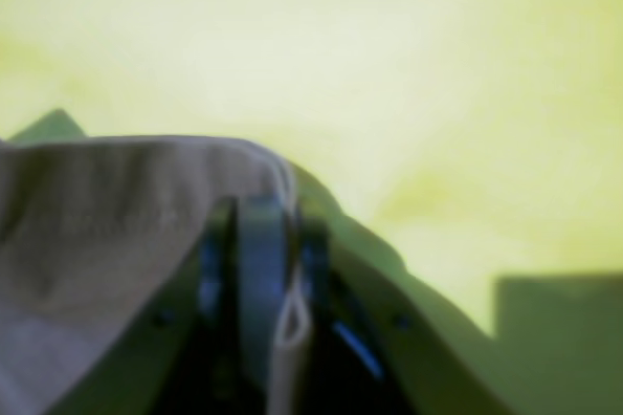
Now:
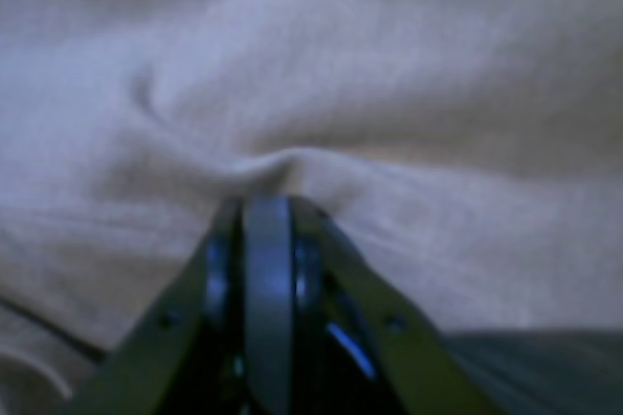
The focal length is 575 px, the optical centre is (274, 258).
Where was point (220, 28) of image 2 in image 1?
out of view
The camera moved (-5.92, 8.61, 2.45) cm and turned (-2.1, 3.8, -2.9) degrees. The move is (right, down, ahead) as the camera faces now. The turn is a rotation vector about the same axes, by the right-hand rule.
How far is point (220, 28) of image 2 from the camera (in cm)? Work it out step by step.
Match in image 1: out of view, so can't triangulate
Depth ≈ 12.6 cm
